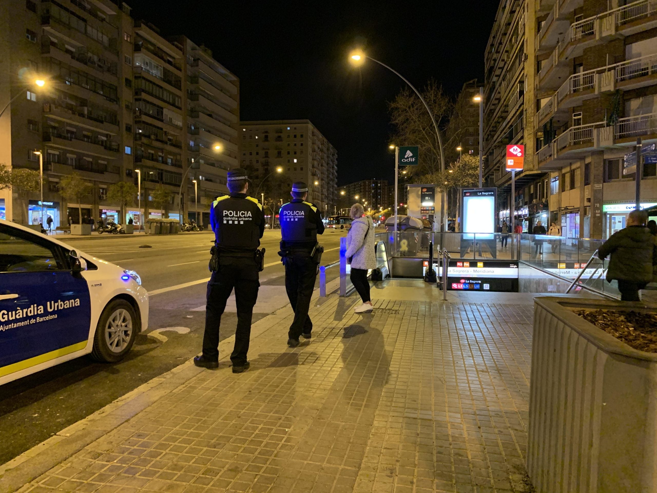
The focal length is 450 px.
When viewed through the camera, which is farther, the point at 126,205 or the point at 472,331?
the point at 126,205

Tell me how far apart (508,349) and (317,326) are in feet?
8.61

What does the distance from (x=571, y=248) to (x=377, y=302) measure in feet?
20.1

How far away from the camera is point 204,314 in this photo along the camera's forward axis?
776 centimetres

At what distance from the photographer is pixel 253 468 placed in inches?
110

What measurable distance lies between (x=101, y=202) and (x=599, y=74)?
52.9m

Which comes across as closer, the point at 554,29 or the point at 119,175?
the point at 554,29

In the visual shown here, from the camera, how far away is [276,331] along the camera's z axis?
20.4 feet

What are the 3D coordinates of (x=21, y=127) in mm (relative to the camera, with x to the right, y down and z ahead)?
(-29814, -11524, 43531)

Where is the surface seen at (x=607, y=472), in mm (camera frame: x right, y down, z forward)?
(1090, 883, 1750)

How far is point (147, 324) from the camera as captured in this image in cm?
552

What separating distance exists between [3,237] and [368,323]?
4707 millimetres

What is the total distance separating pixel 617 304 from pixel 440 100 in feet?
97.5

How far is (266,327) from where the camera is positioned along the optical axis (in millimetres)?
6457

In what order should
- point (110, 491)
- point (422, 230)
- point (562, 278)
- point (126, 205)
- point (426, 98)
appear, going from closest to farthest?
1. point (110, 491)
2. point (562, 278)
3. point (422, 230)
4. point (426, 98)
5. point (126, 205)

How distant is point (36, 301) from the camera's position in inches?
153

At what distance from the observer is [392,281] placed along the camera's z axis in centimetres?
1216

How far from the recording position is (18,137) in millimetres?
43219

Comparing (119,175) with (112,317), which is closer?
(112,317)

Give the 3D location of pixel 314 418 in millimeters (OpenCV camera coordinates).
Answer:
(-109, 1343, 3510)

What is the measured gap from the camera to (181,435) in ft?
10.6

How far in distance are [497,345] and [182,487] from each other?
169 inches

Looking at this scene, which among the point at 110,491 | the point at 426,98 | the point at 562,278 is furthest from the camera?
the point at 426,98
